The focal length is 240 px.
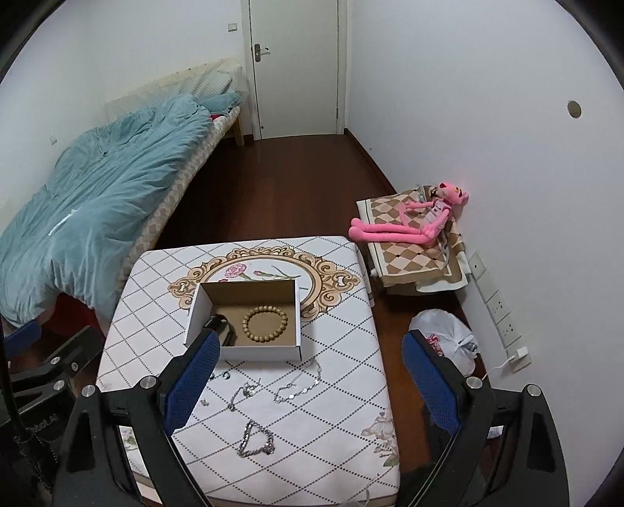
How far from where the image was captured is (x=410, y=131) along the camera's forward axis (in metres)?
1.034

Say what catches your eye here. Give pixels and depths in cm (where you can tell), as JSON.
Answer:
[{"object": "heavier silver link bracelet", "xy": [256, 439]}, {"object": "pink plush toy", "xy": [406, 226], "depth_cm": 92.4}, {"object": "open cardboard box", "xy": [296, 316]}, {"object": "beige beaded bracelet", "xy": [265, 324]}]

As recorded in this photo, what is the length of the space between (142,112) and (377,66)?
179.6cm

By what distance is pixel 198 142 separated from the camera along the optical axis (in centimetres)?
98.7

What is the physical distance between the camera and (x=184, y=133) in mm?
893

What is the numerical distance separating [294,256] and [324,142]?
1.991 m

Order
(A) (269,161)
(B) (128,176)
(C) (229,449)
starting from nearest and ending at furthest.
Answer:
(C) (229,449)
(B) (128,176)
(A) (269,161)

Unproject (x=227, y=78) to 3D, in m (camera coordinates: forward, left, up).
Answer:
(1.536, 0.717, 1.625)

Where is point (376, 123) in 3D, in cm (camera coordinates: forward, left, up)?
(144.9, -47.2, 100.2)

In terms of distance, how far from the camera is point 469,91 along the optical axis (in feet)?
1.749

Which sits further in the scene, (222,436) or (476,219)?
(476,219)

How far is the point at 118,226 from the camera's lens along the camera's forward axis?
486mm

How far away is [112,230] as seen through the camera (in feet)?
1.521

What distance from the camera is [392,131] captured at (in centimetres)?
124.3

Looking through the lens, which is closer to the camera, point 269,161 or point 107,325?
point 107,325

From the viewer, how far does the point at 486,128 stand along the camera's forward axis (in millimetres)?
525

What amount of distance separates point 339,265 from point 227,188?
1362 millimetres

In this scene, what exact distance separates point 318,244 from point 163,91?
225.7 cm
